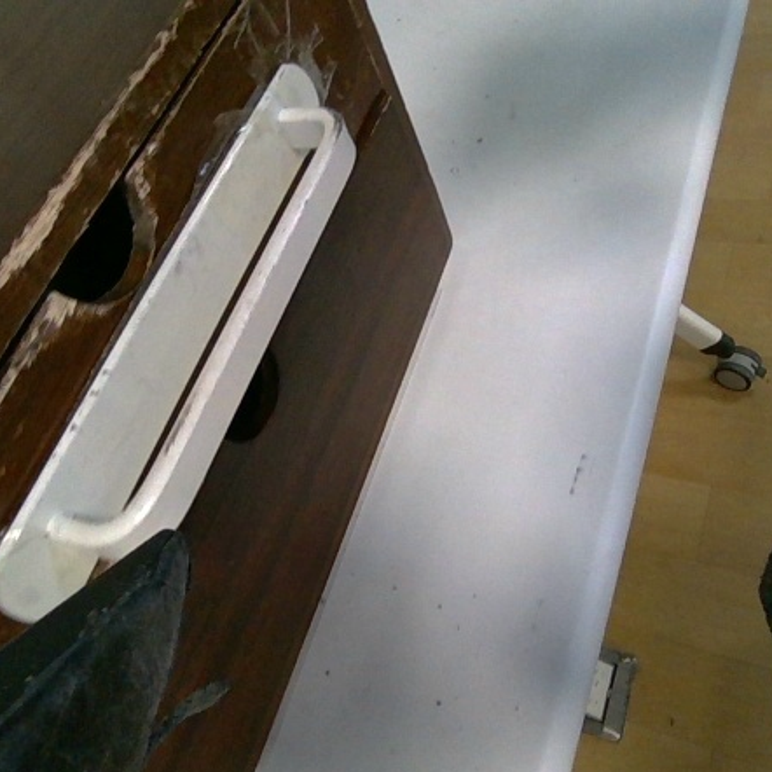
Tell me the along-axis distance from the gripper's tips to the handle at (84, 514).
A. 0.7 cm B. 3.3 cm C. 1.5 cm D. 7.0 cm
D
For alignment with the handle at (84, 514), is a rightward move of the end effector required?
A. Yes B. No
B
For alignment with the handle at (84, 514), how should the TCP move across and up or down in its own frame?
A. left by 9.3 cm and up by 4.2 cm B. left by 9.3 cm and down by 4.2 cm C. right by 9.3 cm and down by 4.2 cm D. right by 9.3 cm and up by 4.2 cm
B
